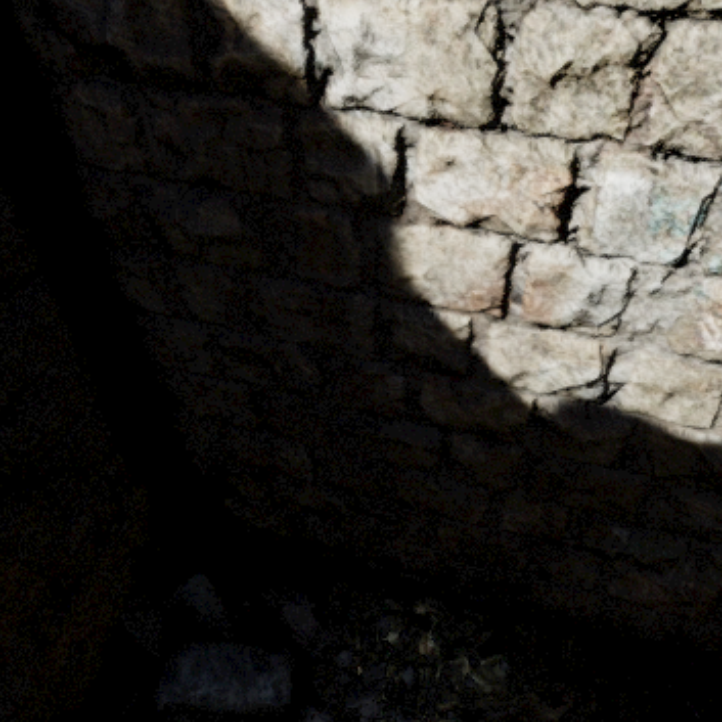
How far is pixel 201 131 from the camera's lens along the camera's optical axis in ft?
8.60

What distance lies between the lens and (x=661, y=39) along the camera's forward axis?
1.85 m

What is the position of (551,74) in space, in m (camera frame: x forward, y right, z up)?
(2.03, 0.63, 0.95)

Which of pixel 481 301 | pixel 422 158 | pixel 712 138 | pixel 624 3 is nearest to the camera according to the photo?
pixel 624 3

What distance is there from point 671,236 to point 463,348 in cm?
112

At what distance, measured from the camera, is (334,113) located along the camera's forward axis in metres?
2.38

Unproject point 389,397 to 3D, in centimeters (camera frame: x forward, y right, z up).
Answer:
(365, 16, -17)

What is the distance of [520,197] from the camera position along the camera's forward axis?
7.98 feet

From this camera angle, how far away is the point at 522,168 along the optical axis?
2.34 m

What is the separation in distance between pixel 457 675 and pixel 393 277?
3364 millimetres

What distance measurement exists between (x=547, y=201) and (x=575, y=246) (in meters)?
0.24

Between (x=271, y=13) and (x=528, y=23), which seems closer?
(x=528, y=23)

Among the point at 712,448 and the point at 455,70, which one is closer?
the point at 455,70

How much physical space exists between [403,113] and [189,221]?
4.10ft

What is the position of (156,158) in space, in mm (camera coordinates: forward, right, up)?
(2804, -899, 906)

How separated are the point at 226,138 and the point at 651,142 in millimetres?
1638

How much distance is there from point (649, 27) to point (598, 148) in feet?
1.45

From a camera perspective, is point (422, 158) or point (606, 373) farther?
point (606, 373)

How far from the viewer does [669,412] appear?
3.11 meters

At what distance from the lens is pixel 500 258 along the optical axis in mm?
2691

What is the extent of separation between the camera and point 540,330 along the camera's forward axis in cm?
294

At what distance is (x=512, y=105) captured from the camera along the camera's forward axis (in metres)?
2.15

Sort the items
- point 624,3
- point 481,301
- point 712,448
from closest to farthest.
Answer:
point 624,3 < point 481,301 < point 712,448
